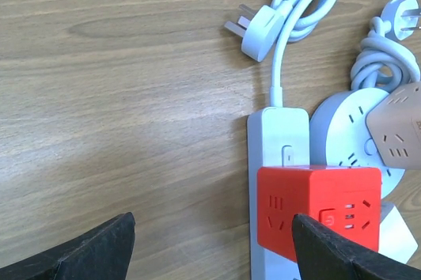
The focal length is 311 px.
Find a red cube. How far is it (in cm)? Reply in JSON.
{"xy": [319, 210], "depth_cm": 17.7}
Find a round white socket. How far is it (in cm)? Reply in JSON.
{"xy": [357, 134], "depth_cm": 25.9}
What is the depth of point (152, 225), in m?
0.23
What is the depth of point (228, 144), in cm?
24.8
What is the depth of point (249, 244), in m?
0.26
